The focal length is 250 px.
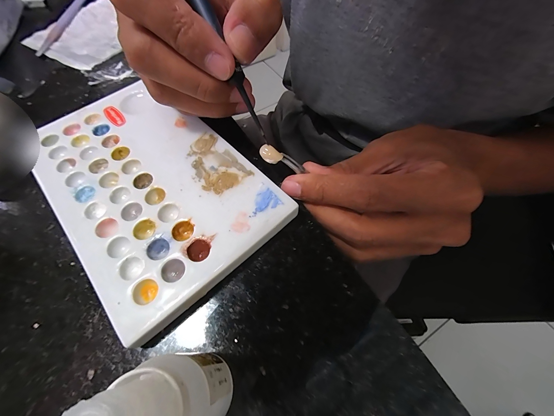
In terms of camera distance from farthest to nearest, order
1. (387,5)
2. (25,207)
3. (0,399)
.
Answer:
(387,5) > (25,207) > (0,399)

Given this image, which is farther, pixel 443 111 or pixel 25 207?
pixel 443 111

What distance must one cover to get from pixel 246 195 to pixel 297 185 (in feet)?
0.090

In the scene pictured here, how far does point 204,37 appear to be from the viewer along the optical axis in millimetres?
98

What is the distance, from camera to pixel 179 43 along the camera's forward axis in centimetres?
9.8

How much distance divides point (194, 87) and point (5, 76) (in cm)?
23.5

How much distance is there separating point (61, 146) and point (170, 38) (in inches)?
4.21

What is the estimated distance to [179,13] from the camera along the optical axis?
3.64 inches

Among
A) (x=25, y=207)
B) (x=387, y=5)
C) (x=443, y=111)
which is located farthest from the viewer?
(x=443, y=111)

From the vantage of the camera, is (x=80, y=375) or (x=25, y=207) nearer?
(x=80, y=375)

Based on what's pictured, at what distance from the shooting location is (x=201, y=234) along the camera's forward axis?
4.62 inches

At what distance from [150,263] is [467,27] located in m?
0.246

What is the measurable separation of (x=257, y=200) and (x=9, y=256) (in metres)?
0.132

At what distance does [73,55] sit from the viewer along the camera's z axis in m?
0.217

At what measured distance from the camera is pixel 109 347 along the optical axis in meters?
0.105

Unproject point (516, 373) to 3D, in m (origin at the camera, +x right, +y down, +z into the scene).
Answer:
(0.904, 0.625, 0.927)

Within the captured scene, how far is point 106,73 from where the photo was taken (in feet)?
0.671

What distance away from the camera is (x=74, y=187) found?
134 mm

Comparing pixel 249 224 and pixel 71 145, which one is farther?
pixel 71 145

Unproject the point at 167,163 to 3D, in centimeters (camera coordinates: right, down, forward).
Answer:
(-6.3, -2.6, 14.2)

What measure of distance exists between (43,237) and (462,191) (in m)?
0.214

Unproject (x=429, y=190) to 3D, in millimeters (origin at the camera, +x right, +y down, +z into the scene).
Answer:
(73, -8, 118)

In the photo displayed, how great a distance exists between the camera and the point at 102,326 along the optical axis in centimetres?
10.9
